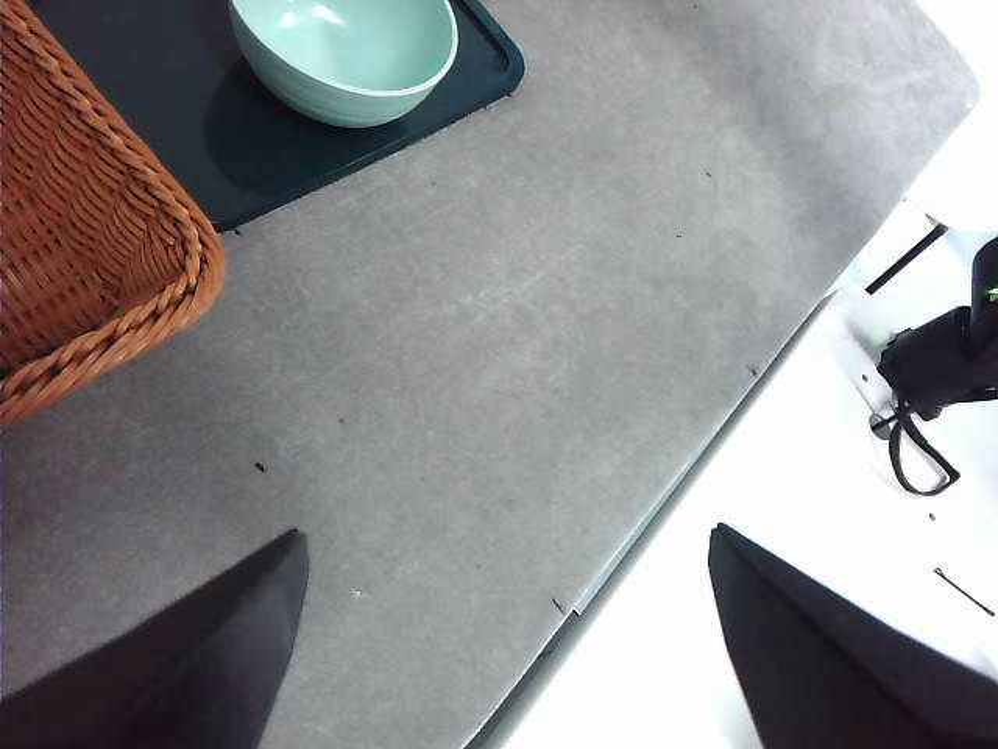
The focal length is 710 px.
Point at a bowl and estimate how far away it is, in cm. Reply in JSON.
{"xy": [342, 55], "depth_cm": 42.5}
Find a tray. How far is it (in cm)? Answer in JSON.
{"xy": [189, 127], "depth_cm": 36.5}
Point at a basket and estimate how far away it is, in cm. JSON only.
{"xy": [95, 248], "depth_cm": 30.8}
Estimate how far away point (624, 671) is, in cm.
35.6
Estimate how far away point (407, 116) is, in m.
0.429
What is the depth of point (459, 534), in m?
0.347
